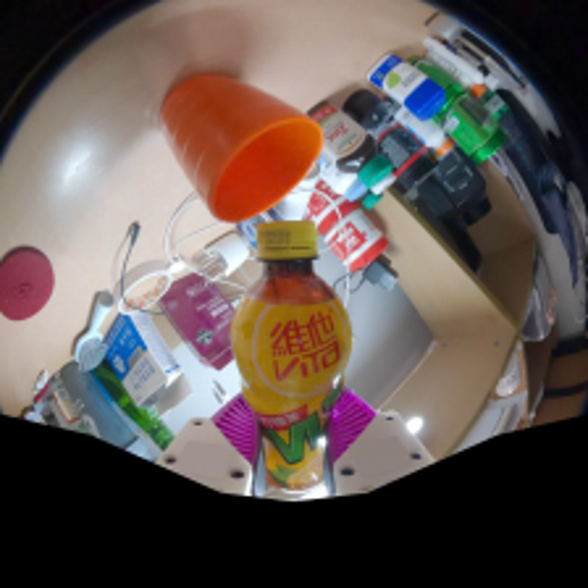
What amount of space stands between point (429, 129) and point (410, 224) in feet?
0.615

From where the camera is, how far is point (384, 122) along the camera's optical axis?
253mm

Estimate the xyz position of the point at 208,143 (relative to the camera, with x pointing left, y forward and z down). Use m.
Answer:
(0.042, 0.088, -0.073)

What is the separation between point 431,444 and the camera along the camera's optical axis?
23.2 cm

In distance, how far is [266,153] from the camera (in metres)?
0.141

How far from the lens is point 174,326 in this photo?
0.335m

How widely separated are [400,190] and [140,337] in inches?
20.25

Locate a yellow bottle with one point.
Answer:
(295, 342)

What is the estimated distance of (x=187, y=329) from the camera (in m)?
0.324

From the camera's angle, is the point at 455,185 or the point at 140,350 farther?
the point at 455,185

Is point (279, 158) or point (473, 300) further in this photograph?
point (473, 300)

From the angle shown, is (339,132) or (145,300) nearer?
(339,132)

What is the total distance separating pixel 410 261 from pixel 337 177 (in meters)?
0.260

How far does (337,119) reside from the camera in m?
0.198

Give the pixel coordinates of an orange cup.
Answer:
[237, 140]

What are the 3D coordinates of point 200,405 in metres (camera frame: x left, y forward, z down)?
(0.215, 0.444, 0.256)

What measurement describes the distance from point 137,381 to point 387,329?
1.707 ft

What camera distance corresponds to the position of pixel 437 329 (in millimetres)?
482

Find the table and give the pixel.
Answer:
(93, 158)

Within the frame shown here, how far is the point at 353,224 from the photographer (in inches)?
15.54

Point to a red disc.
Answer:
(24,282)
